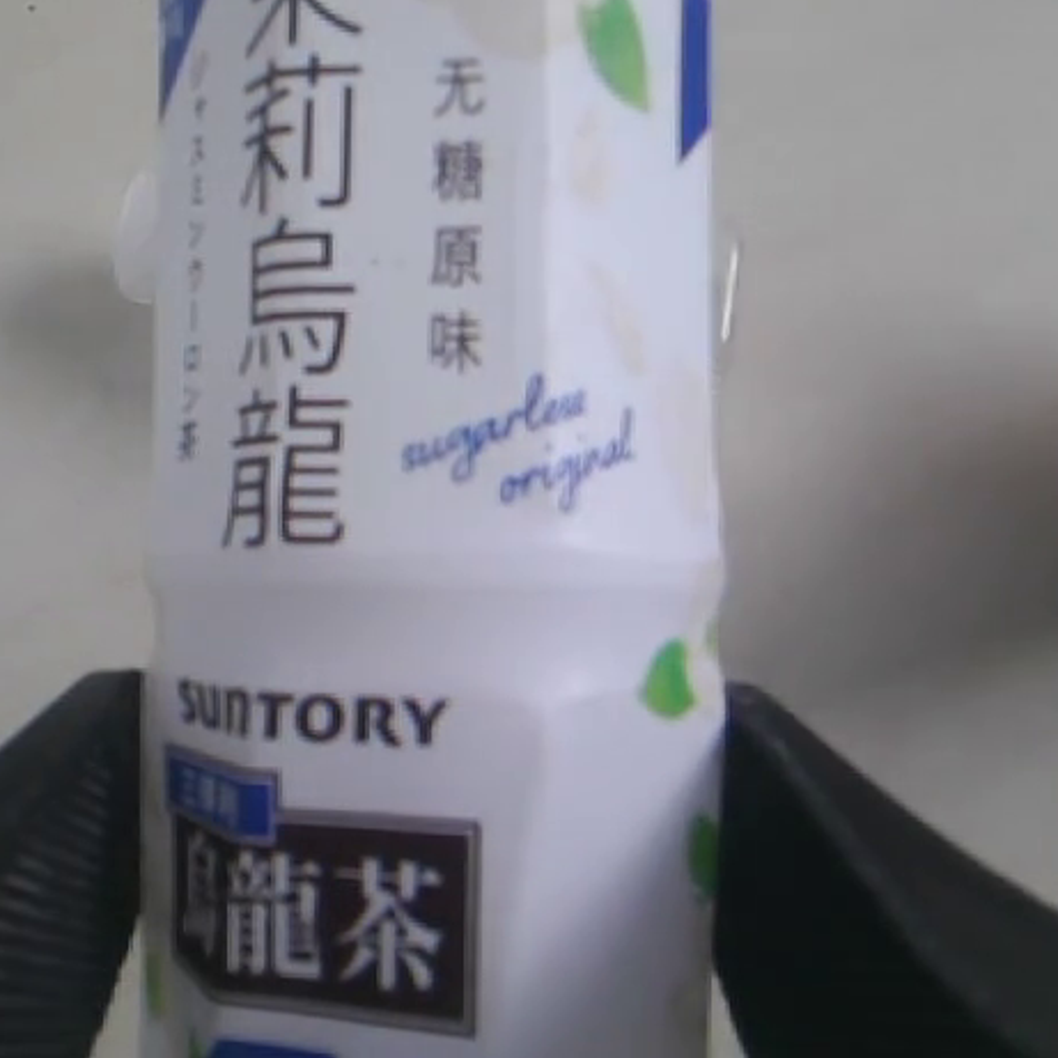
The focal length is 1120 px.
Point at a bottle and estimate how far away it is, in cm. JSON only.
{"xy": [434, 687], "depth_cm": 9.3}
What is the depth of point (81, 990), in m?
0.10
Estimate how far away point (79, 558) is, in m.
0.36
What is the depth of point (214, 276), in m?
0.11
